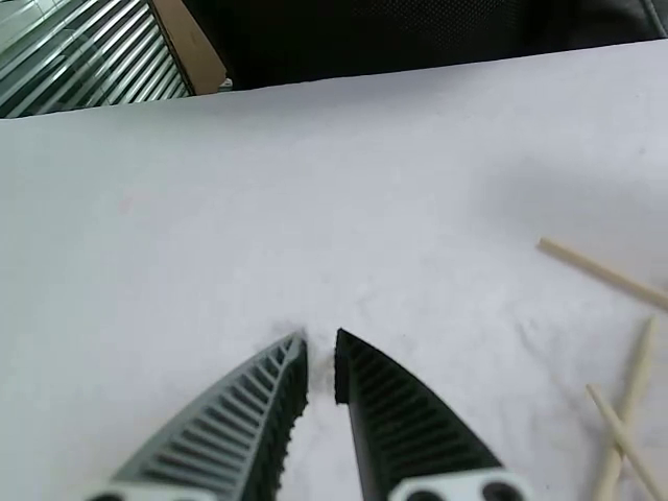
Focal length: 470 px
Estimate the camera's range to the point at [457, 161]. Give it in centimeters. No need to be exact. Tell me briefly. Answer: From the lens, the point at [457, 161] is about 32 cm away.
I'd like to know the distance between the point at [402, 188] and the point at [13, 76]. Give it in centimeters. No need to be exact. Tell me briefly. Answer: The straight-line distance between the point at [402, 188] and the point at [13, 76] is 66 cm.
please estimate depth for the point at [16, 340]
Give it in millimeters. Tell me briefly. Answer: The distance from the camera to the point at [16, 340] is 273 mm.
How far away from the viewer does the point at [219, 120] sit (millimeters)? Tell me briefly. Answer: The range from the camera to the point at [219, 120] is 425 mm.
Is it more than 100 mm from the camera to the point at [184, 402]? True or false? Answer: True
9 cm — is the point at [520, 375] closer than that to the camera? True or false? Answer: False
